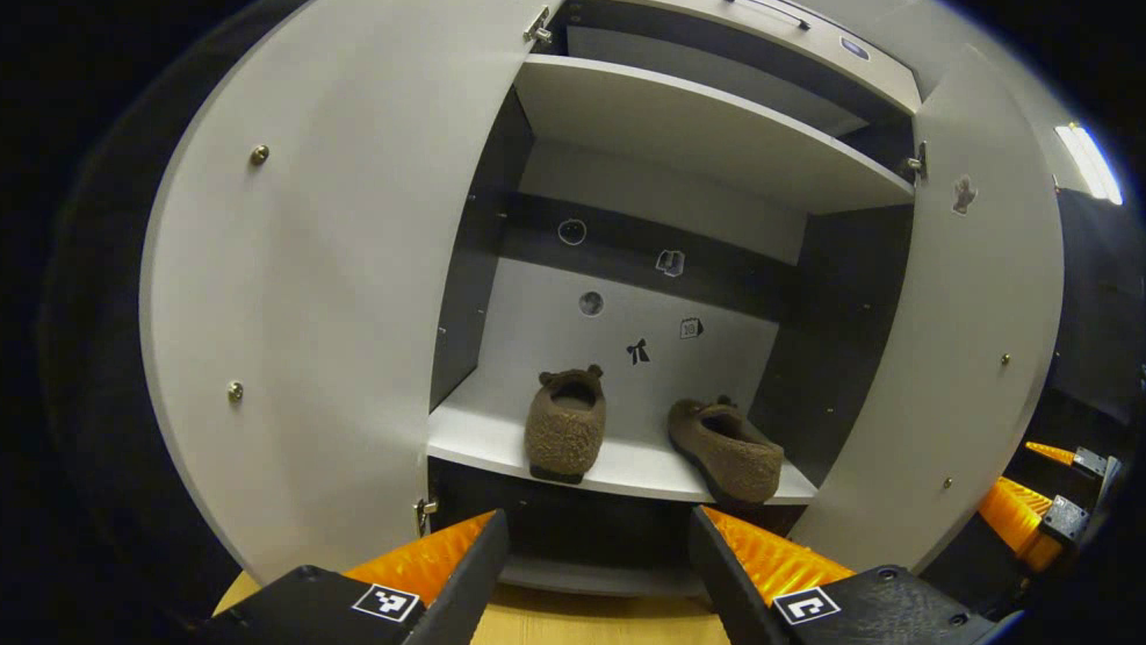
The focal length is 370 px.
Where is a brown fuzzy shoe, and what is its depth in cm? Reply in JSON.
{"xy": [561, 438], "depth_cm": 33.7}
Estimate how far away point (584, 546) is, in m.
0.48
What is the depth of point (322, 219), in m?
0.11
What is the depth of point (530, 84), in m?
0.31
